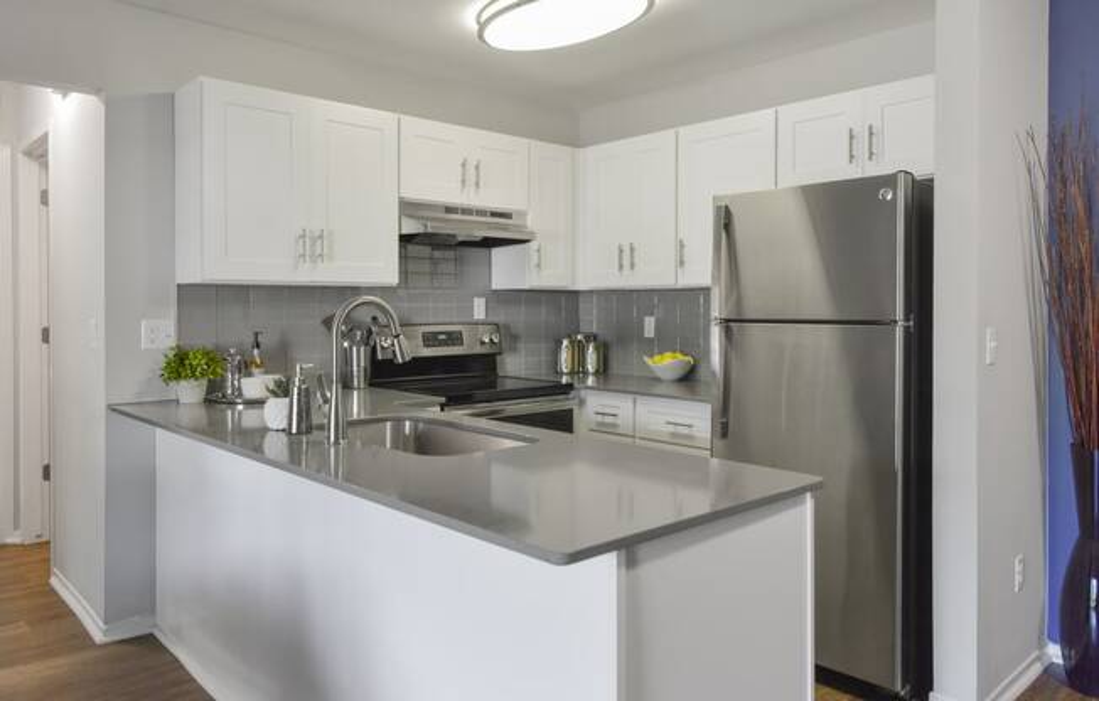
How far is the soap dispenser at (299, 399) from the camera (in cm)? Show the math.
Edges: (300, 363), (299, 435)
True span ≈ 20.2 cm
Span in pixels = sqrt((300 - 299)^2 + (435 - 363)^2) = 72 px
Focal length ≈ 780 px
Distance from the camera = focal length * true span / span in pixels = 780 * 20.2 / 72 = 218.8 cm
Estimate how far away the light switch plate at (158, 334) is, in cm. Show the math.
Edges: (140, 334), (174, 334)
True span ≈ 13.5 cm
Span in pixels = 174 - 140 = 34 px
Distance from the camera = focal length * true span / span in pixels = 780 * 13.5 / 34 = 309.7 cm
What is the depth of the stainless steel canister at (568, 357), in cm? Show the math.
Edges: (570, 335), (569, 375)
True span ≈ 22.9 cm
Span in pixels = sqrt((570 - 569)^2 + (375 - 335)^2) = 40 px
Distance from the camera = focal length * true span / span in pixels = 780 * 22.9 / 40 = 446.6 cm
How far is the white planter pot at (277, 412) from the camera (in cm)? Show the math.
Edges: (276, 397), (276, 431)
True span ≈ 10.0 cm
Span in pixels = 431 - 397 = 34 px
Distance from the camera = focal length * true span / span in pixels = 780 * 10.0 / 34 = 229.4 cm
